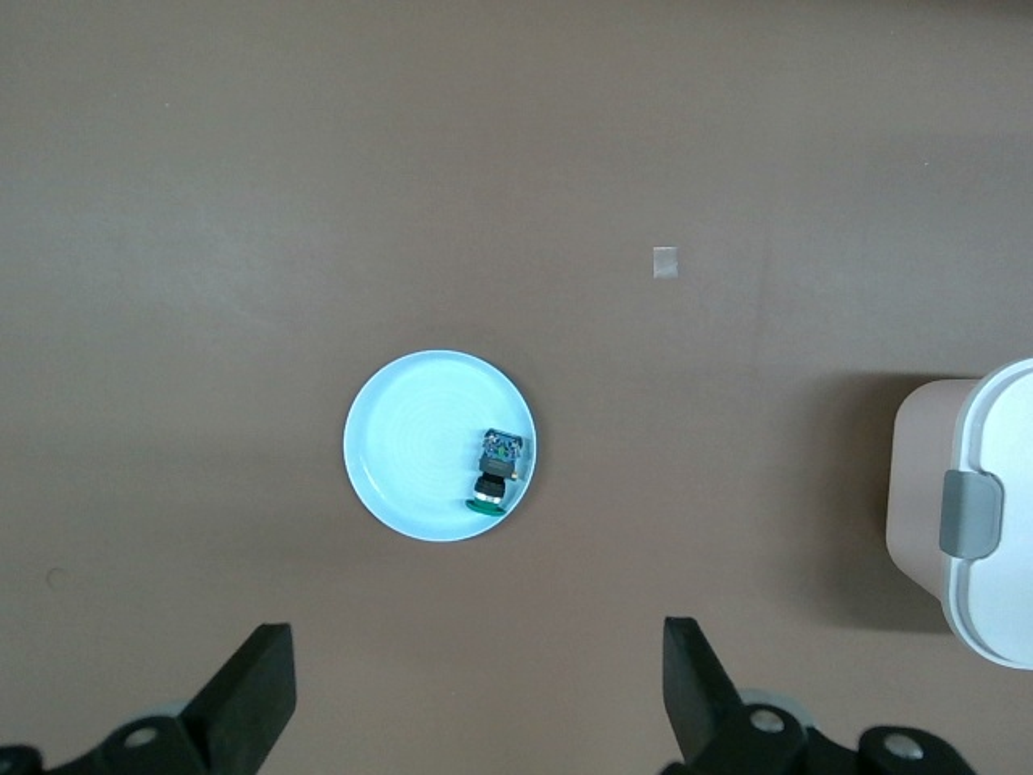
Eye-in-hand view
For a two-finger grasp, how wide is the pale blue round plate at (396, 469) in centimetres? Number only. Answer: 18.6
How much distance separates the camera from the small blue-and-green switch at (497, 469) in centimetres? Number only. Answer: 58.4
